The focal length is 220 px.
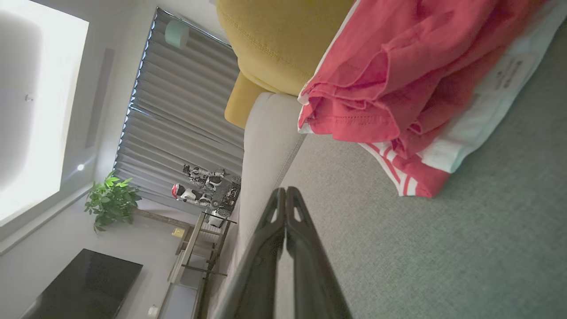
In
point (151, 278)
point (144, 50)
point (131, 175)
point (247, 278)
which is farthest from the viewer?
point (131, 175)

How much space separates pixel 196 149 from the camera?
3752mm

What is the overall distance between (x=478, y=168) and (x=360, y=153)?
0.11 meters

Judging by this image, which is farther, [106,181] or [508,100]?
[106,181]

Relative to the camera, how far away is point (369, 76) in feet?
0.43

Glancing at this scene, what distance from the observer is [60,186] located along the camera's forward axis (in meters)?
2.81

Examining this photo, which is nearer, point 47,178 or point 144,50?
point 47,178

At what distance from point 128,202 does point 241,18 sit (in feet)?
11.33

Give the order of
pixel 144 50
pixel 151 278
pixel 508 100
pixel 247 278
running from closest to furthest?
pixel 247 278 < pixel 508 100 < pixel 151 278 < pixel 144 50

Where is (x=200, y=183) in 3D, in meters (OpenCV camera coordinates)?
(-1.403, 0.106, 3.649)

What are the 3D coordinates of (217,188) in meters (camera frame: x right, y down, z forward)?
(-1.080, 0.182, 3.539)

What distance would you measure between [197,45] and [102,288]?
335.6 cm

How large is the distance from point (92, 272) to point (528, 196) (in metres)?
3.33

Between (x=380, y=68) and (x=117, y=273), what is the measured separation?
3.24 meters

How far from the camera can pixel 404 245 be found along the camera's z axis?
15.7cm

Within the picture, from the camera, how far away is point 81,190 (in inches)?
128.18

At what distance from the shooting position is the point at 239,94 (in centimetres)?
272.2

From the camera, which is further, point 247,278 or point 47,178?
point 47,178

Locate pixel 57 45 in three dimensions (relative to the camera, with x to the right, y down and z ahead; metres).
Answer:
(-2.185, -1.275, 1.972)

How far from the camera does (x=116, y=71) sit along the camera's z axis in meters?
3.04

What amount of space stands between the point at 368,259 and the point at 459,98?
0.13 metres

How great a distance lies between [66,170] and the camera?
2877 millimetres

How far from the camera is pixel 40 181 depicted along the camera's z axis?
245.4cm
